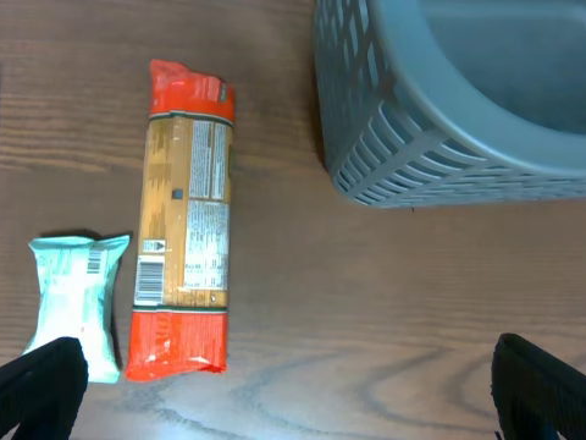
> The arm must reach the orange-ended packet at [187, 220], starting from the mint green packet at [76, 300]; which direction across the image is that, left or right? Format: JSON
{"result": "right"}
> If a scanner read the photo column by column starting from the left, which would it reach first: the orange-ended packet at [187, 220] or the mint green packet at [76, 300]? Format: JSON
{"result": "the mint green packet"}
